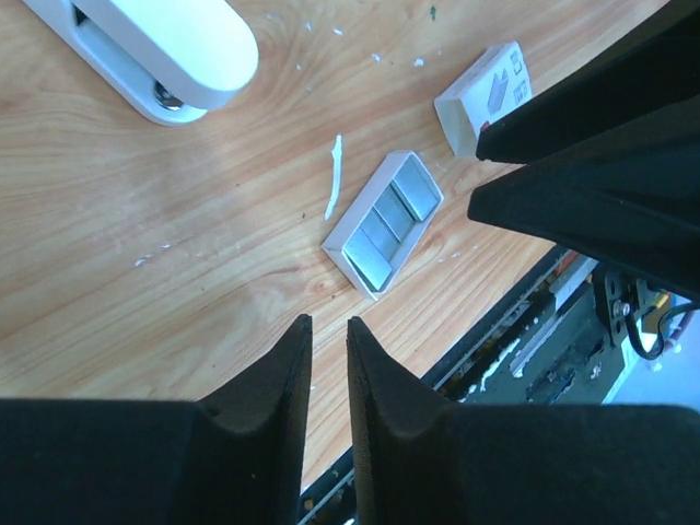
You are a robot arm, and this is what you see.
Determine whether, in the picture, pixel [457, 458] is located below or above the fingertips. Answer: below
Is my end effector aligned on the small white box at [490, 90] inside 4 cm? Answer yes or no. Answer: no
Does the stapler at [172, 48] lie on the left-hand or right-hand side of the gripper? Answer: left
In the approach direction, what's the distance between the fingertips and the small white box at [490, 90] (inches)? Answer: 4.9
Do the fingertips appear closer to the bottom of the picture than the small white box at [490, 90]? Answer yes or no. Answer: yes
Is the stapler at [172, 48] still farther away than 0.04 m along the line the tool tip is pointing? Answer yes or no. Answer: no
